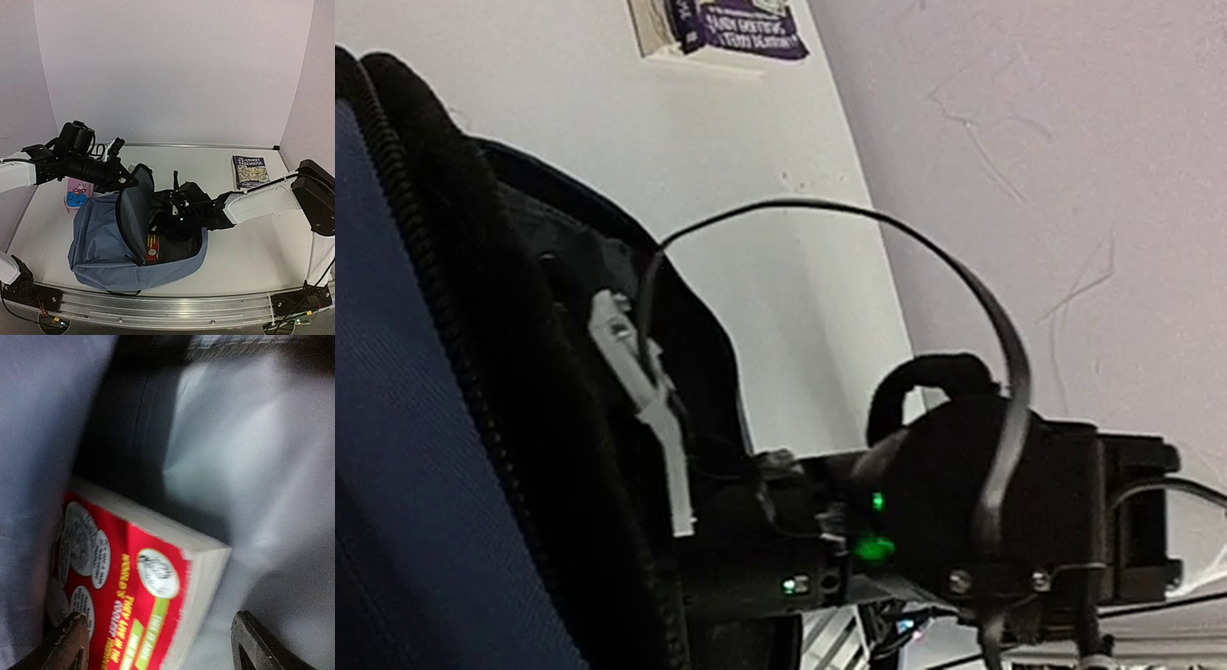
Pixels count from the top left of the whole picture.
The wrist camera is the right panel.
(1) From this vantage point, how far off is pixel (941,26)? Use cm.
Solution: About 66.7 cm
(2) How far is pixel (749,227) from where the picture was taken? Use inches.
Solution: About 20.9 in
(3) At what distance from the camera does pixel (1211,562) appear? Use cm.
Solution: About 25.4 cm
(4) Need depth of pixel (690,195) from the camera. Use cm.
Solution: About 47.5 cm
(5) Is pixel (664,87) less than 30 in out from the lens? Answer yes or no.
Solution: Yes
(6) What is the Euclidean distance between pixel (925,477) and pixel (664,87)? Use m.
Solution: About 0.364 m
